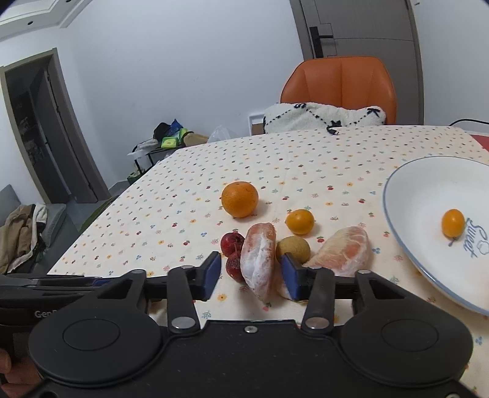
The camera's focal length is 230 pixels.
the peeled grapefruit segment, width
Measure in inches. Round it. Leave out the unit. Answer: 1
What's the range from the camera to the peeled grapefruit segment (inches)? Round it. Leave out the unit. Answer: 6
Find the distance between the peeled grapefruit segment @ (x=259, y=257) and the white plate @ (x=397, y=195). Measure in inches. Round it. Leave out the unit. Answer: 5
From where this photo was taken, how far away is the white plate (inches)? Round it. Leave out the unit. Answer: 7
